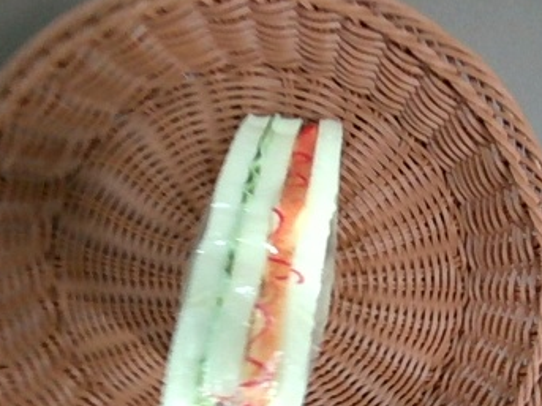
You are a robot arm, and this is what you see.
Q1. Which is closer to where the photo was taken from, the point at (10, 5) or the point at (269, 362)?
A1. the point at (269, 362)

Q2. Estimate how far from the lens the point at (57, 210) is. Answer in inches.
A2. 12.8 inches

Q3. Depth to the point at (236, 108), please. Answer in inches.
A3. 12.2 inches

Q4. Does the gap between the lens and the point at (351, 392) exceed 6 inches?
A4. yes

Q5. I want to know how far the point at (108, 193) is from the camera. Answer in inches.
A5. 12.6 inches

